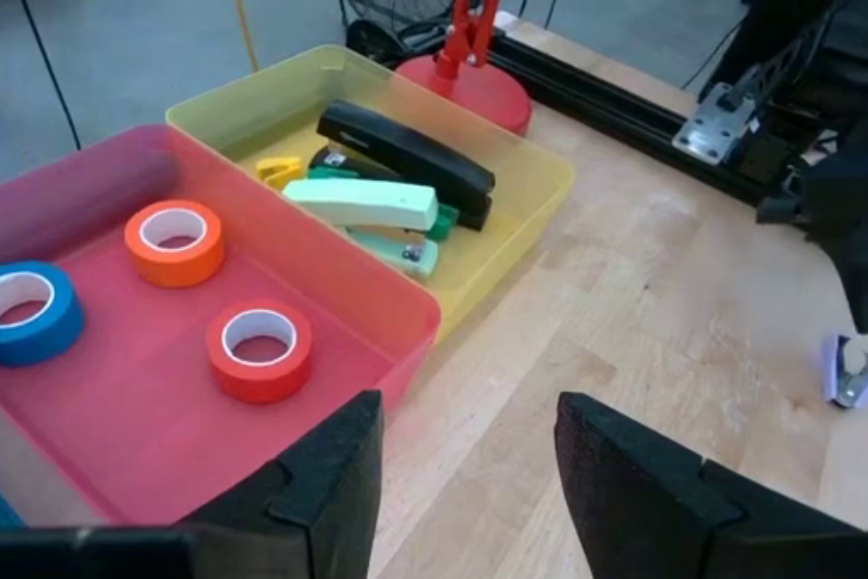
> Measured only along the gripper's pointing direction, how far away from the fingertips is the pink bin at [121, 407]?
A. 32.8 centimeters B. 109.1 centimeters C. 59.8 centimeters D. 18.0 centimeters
D.
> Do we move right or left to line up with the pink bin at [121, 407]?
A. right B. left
B.
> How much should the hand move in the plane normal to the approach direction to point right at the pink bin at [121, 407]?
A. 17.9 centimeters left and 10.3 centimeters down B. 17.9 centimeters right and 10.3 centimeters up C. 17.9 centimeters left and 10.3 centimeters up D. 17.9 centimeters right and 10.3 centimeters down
A.
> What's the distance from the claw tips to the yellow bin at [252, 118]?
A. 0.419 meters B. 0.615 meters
A.
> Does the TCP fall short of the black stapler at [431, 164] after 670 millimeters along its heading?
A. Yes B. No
B.
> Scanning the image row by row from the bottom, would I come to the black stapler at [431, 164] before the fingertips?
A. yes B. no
B.
